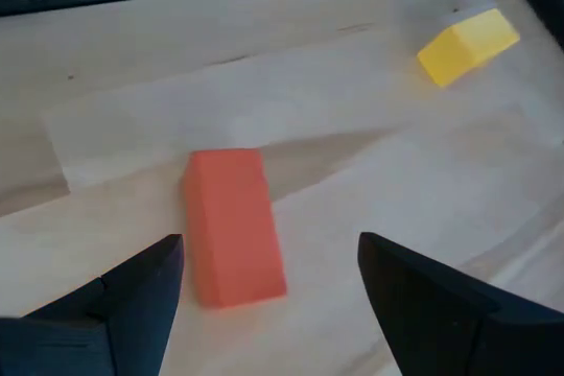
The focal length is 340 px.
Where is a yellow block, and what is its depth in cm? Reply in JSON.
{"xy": [466, 45], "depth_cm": 22.3}
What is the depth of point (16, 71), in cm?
15.4
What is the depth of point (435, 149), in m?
0.222
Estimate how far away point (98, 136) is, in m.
0.156
